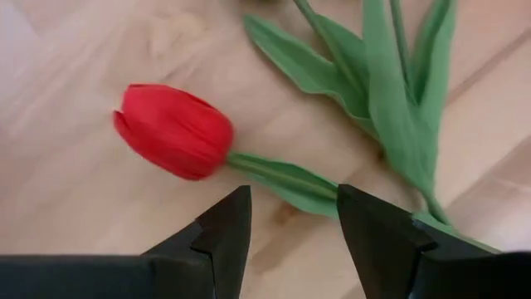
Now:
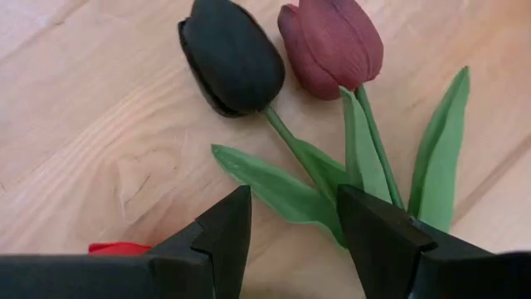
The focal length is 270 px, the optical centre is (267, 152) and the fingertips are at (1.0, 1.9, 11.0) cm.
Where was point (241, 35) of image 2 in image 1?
out of view
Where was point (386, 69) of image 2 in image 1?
out of view
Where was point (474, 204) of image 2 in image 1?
[467, 89]
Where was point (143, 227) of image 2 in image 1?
[173, 82]
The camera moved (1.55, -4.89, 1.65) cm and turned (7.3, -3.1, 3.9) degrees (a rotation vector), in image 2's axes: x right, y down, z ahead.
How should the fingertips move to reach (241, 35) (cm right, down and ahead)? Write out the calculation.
Same point in image 1: out of view, so can't triangulate
Depth by eye ~ 9.9 cm
Right of the camera = (x - centre x) * depth / focal length = (241 - 267) * 9.9 / 270 = -1.0 cm
Down from the camera = (y - centre y) * depth / focal length = (35 - 152) * 9.9 / 270 = -4.3 cm
Offset = (right, down, depth) - fingertips = (-1.0, -4.3, 9.9) - (1.0, 1.9, 11.0) = (-2.0, -6.2, -1.1) cm
Between the fingers? no
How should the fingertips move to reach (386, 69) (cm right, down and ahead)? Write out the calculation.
Same point in image 1: out of view, so can't triangulate
Depth by eye ~ 13.5 cm
Right of the camera = (x - centre x) * depth / focal length = (386 - 267) * 13.5 / 270 = 6.0 cm
Down from the camera = (y - centre y) * depth / focal length = (69 - 152) * 13.5 / 270 = -4.2 cm
Offset = (right, down, depth) - fingertips = (6.0, -4.2, 13.5) - (1.0, 1.9, 11.0) = (5.0, -6.1, 2.5) cm
Between the fingers? no
